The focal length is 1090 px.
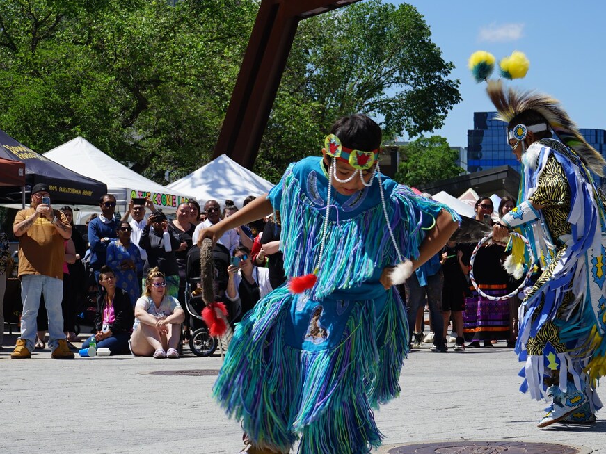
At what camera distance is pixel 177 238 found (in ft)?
47.3

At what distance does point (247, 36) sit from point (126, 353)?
32932 mm

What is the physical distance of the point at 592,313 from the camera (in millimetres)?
6958

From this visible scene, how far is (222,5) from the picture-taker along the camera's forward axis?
156ft

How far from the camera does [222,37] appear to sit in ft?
150

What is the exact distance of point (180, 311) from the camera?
13196 millimetres

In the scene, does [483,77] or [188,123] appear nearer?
[483,77]

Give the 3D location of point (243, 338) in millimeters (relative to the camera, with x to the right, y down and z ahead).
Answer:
(-266, 504, 4882)

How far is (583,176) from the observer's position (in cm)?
715

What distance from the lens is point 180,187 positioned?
20062mm

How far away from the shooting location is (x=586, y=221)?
23.0ft

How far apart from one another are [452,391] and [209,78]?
30687 mm

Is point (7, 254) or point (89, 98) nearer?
point (7, 254)

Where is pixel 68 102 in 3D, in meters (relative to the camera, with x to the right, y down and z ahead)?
(-7.21, -3.83, 33.30)

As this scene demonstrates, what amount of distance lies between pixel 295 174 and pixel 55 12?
2992cm

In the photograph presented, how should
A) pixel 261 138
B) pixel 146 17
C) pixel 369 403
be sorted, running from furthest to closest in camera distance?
pixel 146 17 → pixel 261 138 → pixel 369 403

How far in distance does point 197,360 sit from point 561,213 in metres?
6.58

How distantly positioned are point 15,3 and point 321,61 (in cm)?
1512

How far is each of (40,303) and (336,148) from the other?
9.79 meters

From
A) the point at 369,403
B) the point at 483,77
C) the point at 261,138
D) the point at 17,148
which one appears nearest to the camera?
the point at 369,403

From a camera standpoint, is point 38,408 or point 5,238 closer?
point 38,408

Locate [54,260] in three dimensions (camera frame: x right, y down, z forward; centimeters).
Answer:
(-296, 40, 1290)

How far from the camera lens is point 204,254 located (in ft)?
16.5
